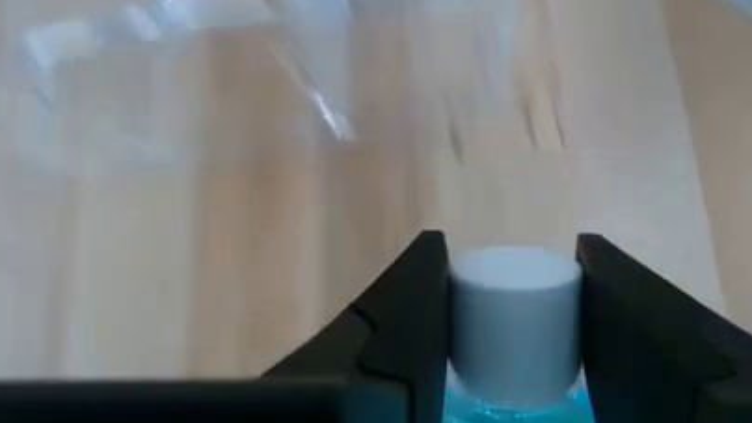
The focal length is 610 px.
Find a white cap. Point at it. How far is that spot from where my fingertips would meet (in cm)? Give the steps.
Where the fingertips would meet: at (512, 257), depth ≈ 10.9 cm
White cap: at (514, 304), depth ≈ 8.9 cm
Forward = object depth − fingertip depth = 8.9 − 10.9 = -2.0 cm
Right of the fingertips ≈ -0.2 cm
Down from the fingertips ≈ 0.4 cm
Straight-line distance = √(forward² + right² + down²) = √((-2.0)² + (-0.2)² + 0.4²) = 2.0 cm
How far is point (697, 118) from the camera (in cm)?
21.4
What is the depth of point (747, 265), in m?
0.198
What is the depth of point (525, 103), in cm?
21.9
